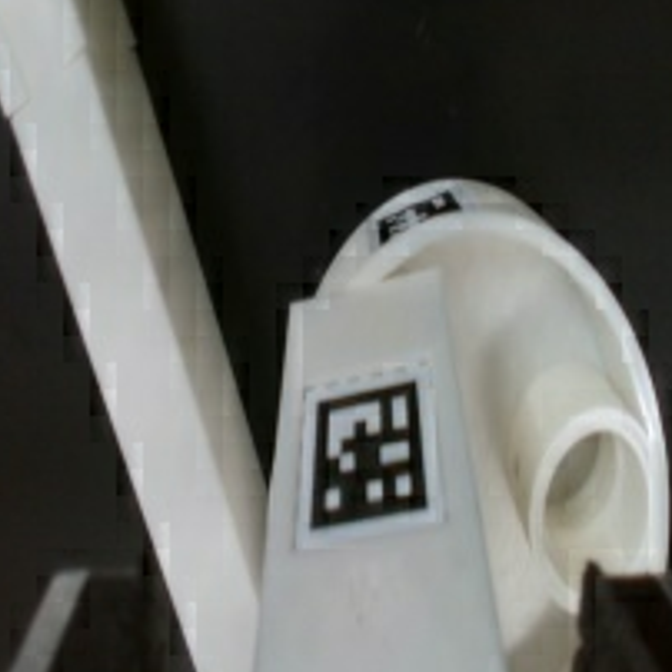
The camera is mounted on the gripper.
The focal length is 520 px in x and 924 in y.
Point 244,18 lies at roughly 14 cm from the camera.
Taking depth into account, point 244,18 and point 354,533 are 9 cm apart.
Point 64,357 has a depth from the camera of 16 cm.
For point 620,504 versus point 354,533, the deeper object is point 620,504.
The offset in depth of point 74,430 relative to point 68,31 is 5 cm.
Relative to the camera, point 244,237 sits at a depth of 15 cm.
